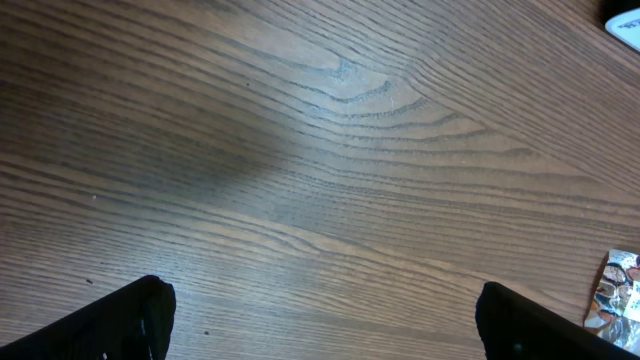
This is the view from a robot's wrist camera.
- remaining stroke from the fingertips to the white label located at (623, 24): 0.191 m
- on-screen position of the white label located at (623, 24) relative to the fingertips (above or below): above
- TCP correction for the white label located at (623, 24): right: 0.220 m, then up: 0.071 m
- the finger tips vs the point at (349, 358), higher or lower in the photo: higher
